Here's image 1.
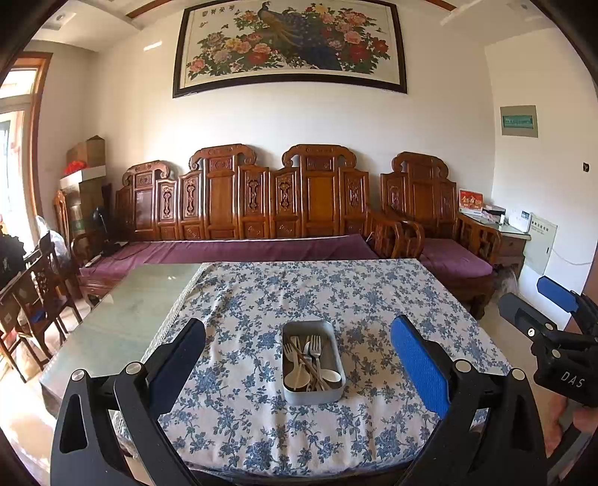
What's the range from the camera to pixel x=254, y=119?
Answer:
Close to 144.0 cm.
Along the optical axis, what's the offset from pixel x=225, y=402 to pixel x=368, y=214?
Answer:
by 116.0 cm
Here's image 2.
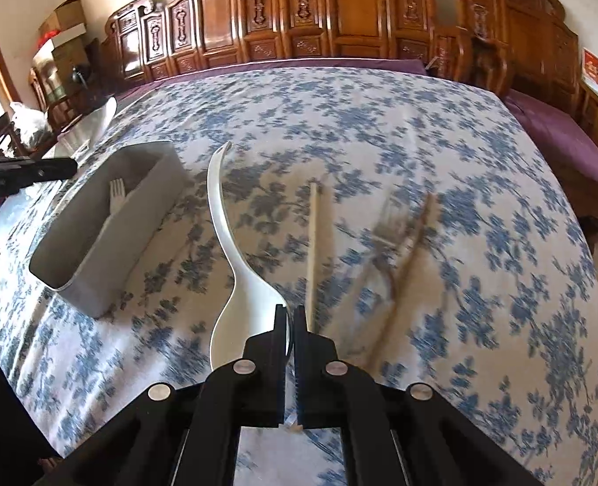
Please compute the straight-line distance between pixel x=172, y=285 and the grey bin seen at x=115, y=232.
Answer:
Straight line: 7.3 cm.
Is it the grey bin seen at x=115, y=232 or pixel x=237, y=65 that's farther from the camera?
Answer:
The farther one is pixel x=237, y=65.
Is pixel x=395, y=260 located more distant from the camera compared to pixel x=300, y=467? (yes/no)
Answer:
yes
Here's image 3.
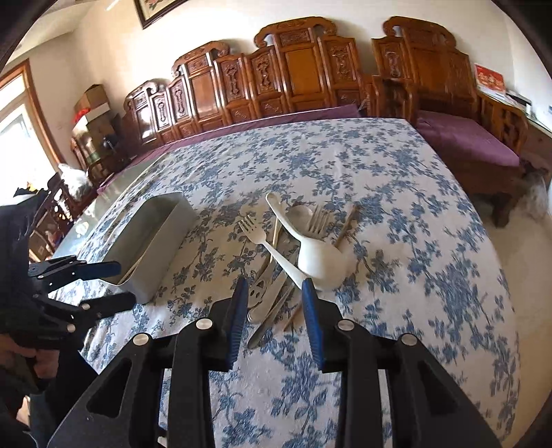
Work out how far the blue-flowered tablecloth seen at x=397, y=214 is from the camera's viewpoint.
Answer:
Approximately 27.5 cm.
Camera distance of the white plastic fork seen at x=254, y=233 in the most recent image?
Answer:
It's roughly 31.8 cm from the lens.
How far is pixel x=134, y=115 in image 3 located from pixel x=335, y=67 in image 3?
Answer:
About 177.9 cm, straight-line.
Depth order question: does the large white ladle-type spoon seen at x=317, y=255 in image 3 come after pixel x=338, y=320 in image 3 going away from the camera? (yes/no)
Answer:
yes
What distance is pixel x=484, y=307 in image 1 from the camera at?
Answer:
Maybe 120.9 cm.
